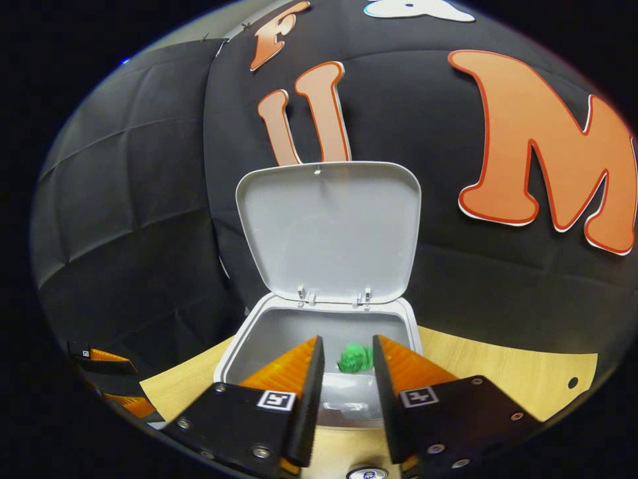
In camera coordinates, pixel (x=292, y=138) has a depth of 15.4 inches.
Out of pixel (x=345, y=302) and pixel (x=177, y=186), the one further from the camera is pixel (x=177, y=186).
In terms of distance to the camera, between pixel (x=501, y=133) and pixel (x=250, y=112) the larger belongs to pixel (x=250, y=112).
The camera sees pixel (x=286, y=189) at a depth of 8.0 inches.
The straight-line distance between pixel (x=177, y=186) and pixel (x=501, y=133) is 32.2 inches.
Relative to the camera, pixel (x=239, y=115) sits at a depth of 17.1 inches.
